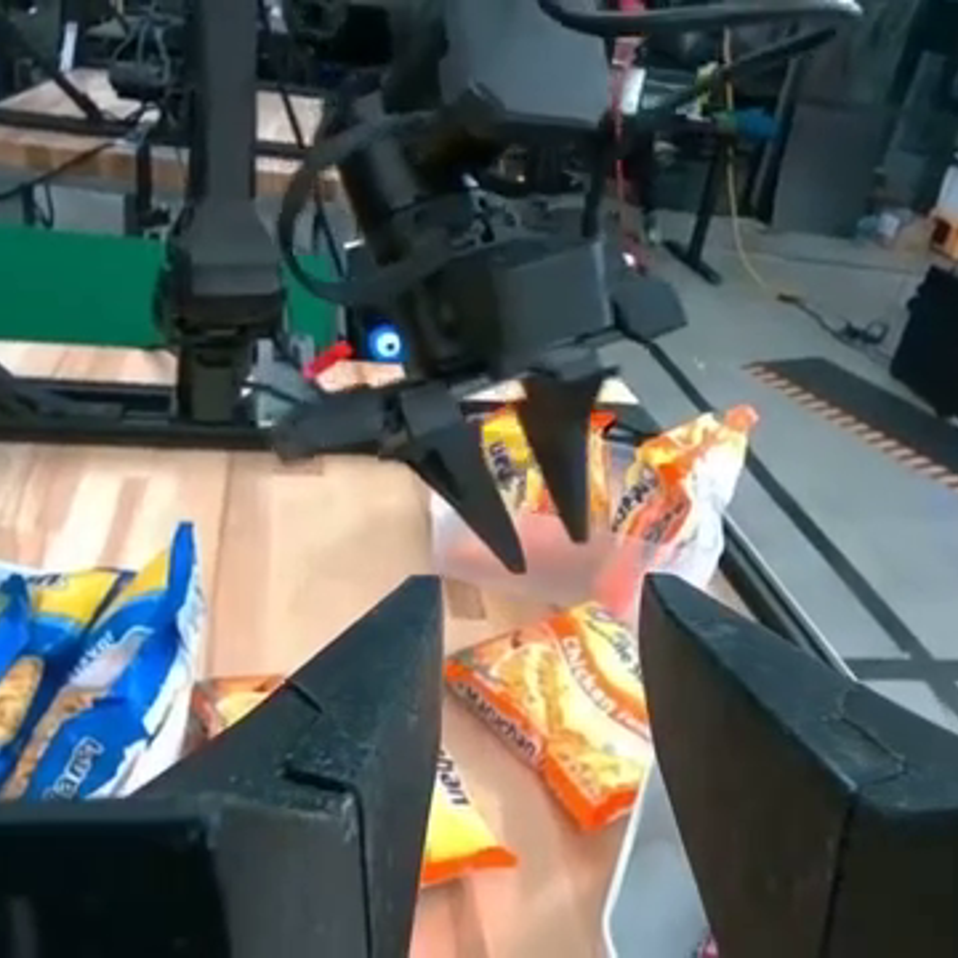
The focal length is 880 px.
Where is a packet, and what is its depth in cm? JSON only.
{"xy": [546, 679], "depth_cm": 45.6}
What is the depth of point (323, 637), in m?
0.506
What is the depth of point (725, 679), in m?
0.080
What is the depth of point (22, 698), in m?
0.316
